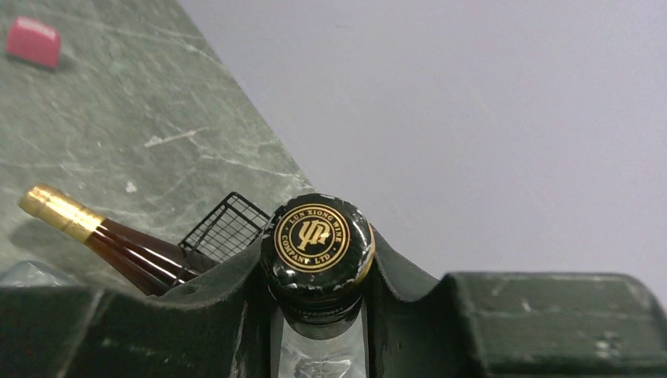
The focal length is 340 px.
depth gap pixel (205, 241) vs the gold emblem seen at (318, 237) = 33.8 cm
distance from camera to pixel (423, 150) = 51.8 cm
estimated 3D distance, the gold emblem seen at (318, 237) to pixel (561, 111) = 43.9 cm
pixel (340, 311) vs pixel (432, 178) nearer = Pixel (340, 311)
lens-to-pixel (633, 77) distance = 37.5 cm
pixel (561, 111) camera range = 41.8 cm
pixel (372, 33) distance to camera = 49.1 cm
